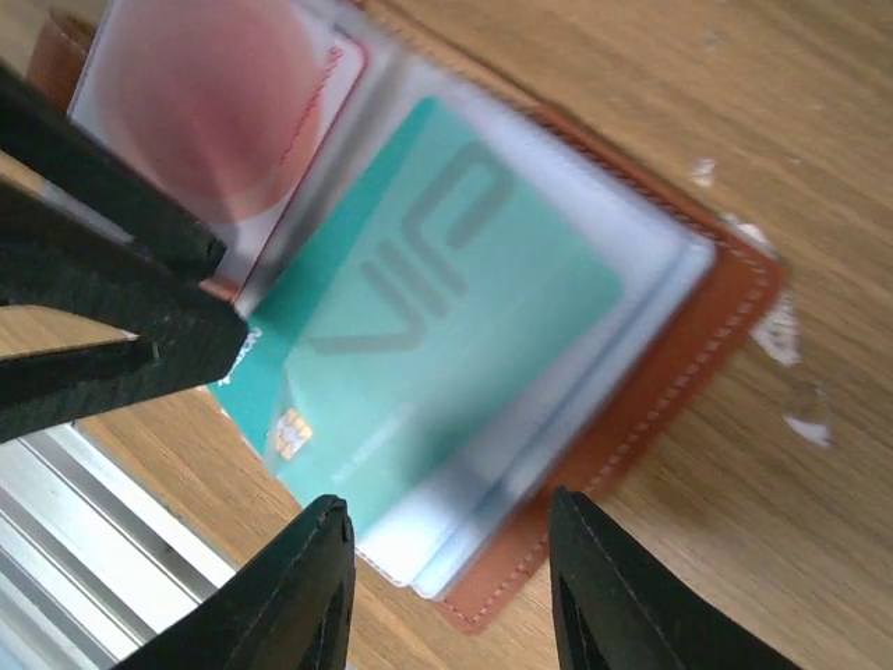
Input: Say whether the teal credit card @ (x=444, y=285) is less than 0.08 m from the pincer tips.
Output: Yes.
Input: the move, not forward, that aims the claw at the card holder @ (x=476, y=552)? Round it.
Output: Right 0.01 m and down 0.02 m.
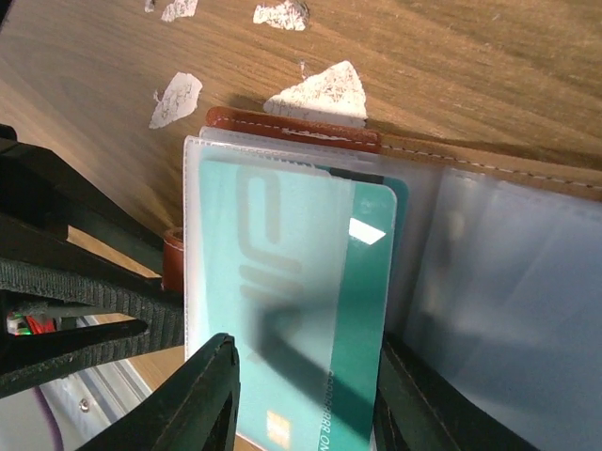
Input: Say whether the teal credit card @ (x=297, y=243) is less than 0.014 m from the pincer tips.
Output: No.
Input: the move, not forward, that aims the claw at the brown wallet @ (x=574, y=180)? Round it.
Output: Right 0.05 m and up 0.05 m.
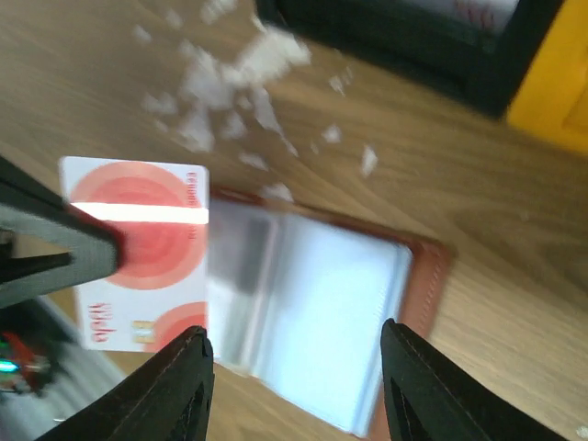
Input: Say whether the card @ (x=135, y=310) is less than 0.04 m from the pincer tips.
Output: No.
